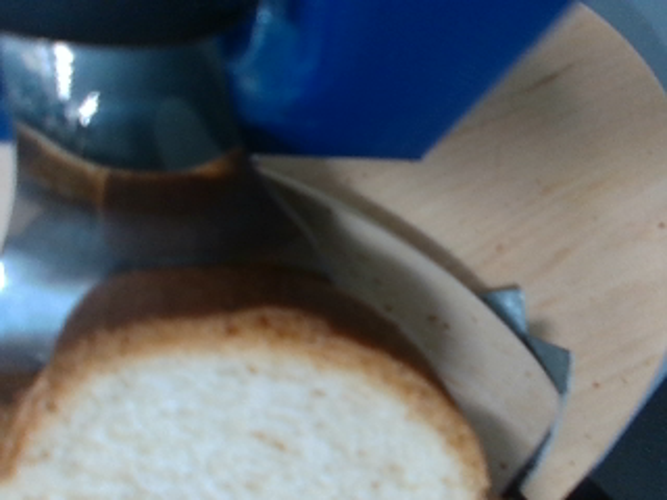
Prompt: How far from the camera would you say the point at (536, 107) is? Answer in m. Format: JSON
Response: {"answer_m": 0.110}

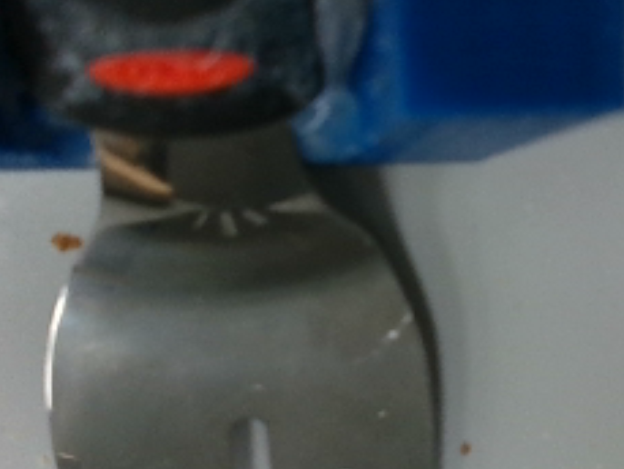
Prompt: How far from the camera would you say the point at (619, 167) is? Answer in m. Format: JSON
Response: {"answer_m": 0.092}

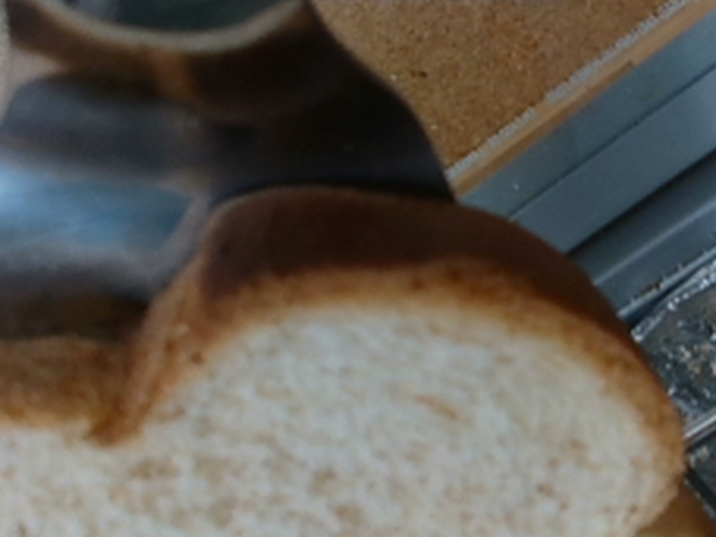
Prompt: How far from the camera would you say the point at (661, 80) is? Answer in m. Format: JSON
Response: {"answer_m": 0.186}

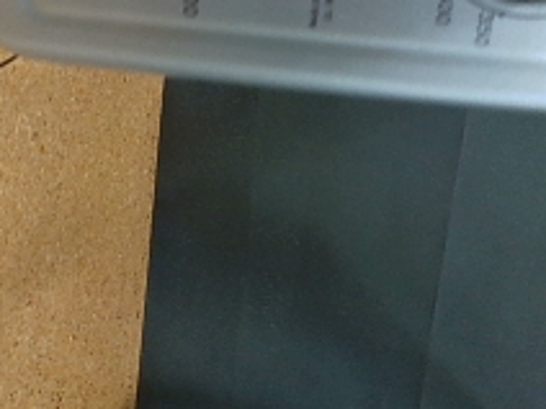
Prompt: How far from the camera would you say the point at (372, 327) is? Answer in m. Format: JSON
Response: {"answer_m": 0.530}

